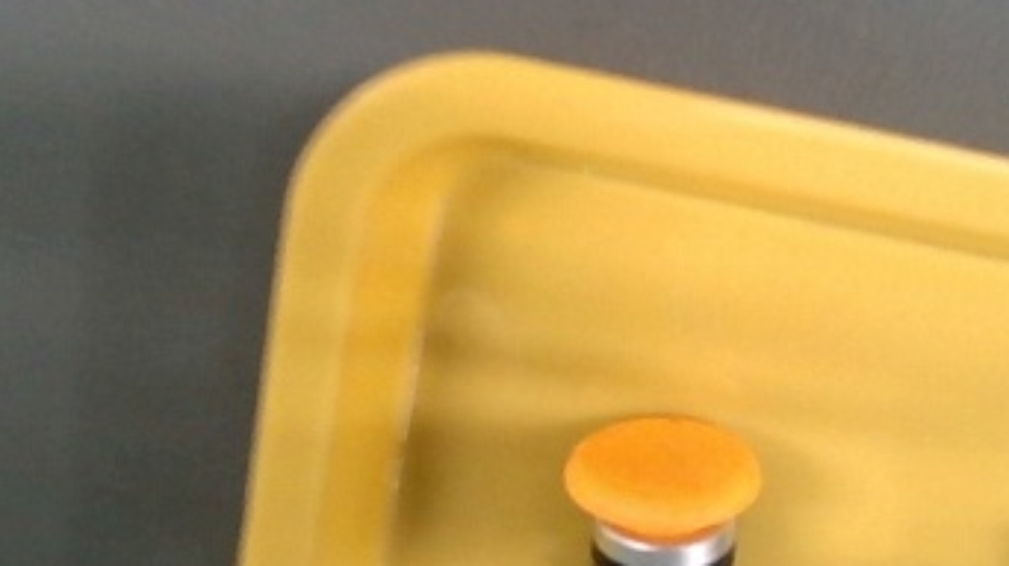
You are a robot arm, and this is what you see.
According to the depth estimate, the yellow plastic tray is twenty-four centimetres from the camera.
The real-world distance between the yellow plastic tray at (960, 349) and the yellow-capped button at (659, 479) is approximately seven centimetres.
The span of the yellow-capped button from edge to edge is four centimetres.
